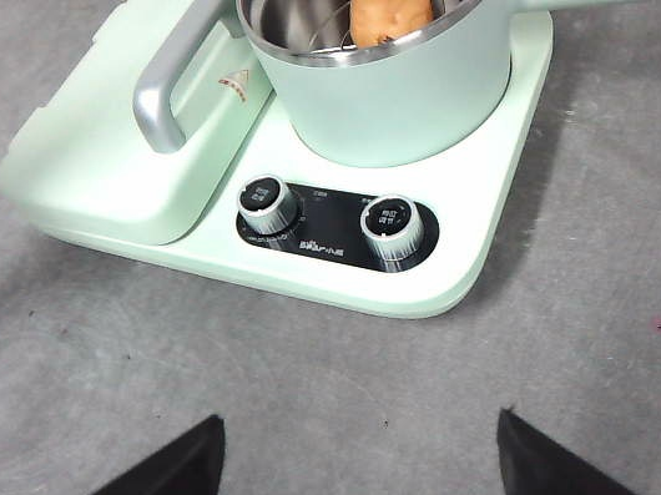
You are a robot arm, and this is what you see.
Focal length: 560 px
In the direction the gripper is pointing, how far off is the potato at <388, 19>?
That'd be 10.2 inches.
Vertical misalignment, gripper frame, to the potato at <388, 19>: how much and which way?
Jog 4.1 inches up.
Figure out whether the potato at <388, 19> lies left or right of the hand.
Pretty sure it's right.
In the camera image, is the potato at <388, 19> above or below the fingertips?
In the camera image, the potato at <388, 19> is above the fingertips.
